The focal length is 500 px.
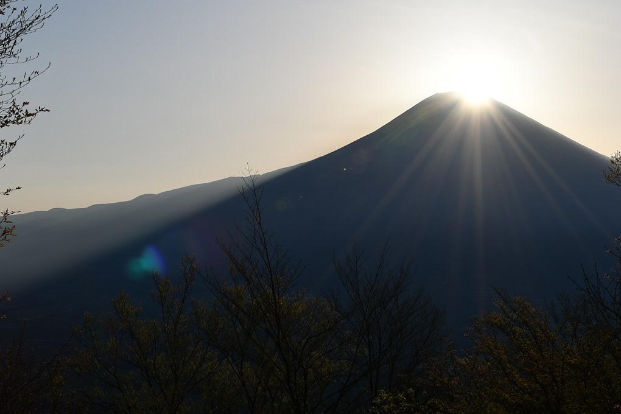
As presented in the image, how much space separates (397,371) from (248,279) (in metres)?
22.5

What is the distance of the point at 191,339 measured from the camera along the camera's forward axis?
27639 mm

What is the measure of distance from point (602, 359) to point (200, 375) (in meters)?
16.6

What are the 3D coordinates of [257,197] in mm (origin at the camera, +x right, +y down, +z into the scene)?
(-1043, -197, 9622)

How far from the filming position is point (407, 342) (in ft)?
89.6

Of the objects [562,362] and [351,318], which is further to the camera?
[351,318]

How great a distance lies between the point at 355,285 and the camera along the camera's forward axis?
1509 cm

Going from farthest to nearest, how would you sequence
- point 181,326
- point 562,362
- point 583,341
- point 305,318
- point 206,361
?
point 206,361, point 181,326, point 305,318, point 583,341, point 562,362

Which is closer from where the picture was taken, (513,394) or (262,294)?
(262,294)

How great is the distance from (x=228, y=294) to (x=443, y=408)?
6219 mm

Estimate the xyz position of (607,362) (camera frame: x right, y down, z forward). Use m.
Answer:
(7.89, 4.10, 13.61)

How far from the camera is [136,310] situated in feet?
70.6

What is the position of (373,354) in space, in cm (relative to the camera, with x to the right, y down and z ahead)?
(318, 743, 2582)

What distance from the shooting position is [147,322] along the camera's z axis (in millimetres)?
22281

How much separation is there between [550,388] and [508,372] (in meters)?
0.98

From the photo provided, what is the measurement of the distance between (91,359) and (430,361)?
722 inches

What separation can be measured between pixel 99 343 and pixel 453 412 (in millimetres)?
14478

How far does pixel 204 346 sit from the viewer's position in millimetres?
22662

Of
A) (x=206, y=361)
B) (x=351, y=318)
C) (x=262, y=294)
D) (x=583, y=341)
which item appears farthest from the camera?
(x=351, y=318)

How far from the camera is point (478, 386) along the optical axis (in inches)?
562

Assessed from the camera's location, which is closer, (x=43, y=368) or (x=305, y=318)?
(x=43, y=368)

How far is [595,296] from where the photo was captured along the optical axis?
18.1 m

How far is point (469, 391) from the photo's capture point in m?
14.3
